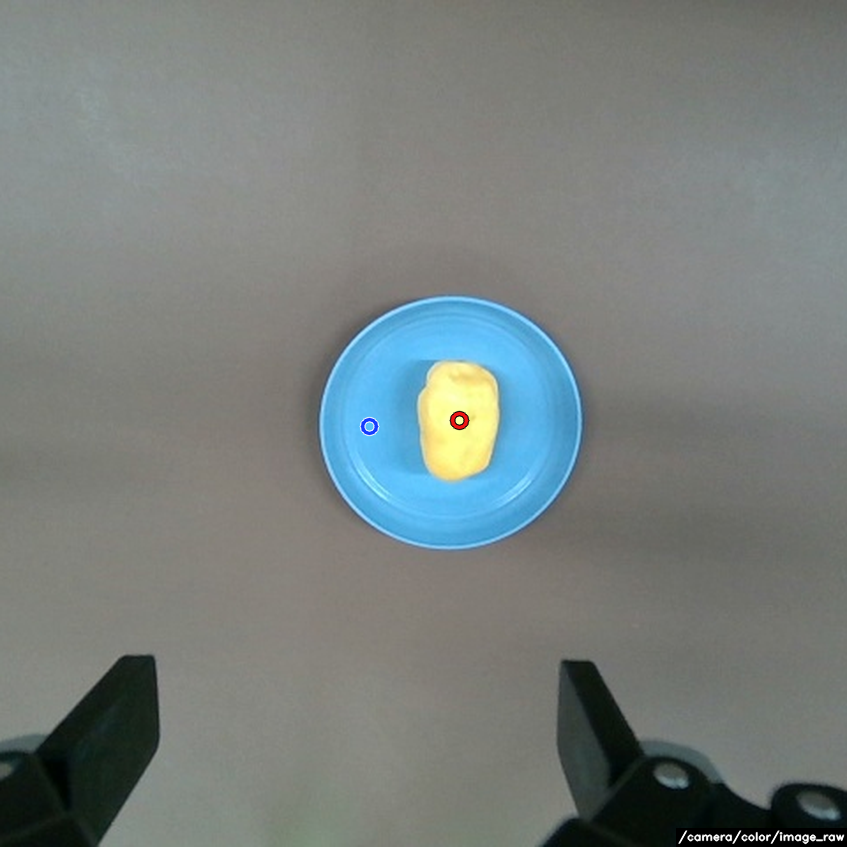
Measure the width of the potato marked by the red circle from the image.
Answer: 5.7 centimeters
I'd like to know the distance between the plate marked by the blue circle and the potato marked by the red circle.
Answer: 8.3 centimeters
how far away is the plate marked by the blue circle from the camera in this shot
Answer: 53.1 centimeters
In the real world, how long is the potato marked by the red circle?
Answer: 8.5 centimeters
